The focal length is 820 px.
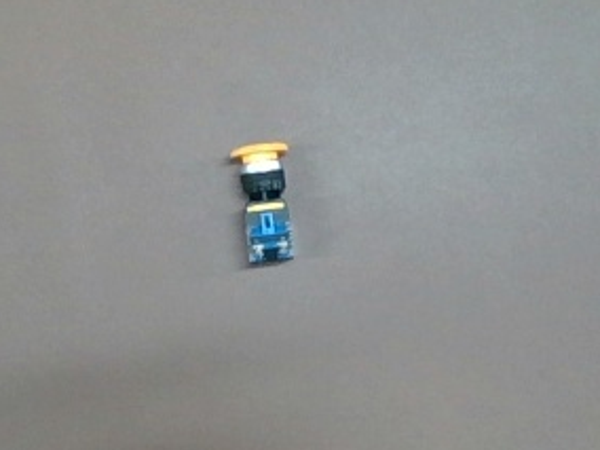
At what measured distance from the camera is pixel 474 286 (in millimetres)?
579

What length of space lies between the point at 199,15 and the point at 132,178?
11.9 centimetres

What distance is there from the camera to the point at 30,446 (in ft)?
1.85

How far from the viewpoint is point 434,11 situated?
0.58 meters

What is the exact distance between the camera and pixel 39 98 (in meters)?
0.57

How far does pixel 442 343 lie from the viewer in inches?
22.74

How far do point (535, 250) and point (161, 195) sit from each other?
0.26 m

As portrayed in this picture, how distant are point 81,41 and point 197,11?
8.2cm

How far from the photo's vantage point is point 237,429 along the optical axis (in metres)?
0.57

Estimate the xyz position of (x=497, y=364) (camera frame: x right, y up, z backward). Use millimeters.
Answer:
(138, -99, -579)

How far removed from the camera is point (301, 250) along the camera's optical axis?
57.4 centimetres

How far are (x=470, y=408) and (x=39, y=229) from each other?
32.9 centimetres

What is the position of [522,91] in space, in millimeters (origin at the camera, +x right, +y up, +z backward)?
(149, 88, -581)

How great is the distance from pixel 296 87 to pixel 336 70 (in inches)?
1.15

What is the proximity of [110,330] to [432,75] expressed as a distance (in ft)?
0.93

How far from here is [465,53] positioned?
22.81 inches

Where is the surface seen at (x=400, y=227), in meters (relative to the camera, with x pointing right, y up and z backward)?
(0.068, -0.003, -0.577)

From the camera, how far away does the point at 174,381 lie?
56.9 cm
